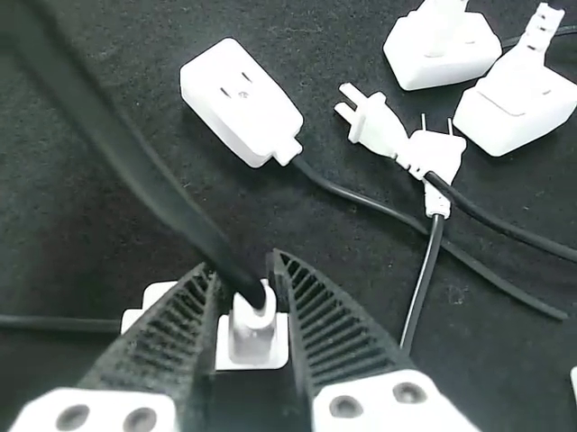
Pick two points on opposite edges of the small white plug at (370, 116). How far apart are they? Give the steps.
Real size ≈ 2.3 cm
Endpoints: (359, 142), (382, 93)
Size in the image = √((382 - 359)² + (142 - 93)²) = 54 px
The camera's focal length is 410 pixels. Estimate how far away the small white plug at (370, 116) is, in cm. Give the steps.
Distance from the camera = focal length · real size / size in the image = 410 · 2.3 / 54 = 17.5 cm
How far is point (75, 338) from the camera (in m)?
0.15
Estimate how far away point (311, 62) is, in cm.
20.3
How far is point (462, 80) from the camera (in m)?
0.20
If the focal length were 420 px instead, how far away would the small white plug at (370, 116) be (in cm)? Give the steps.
Distance from the camera = focal length · real size / size in the image = 420 · 2.3 / 54 = 17.9 cm
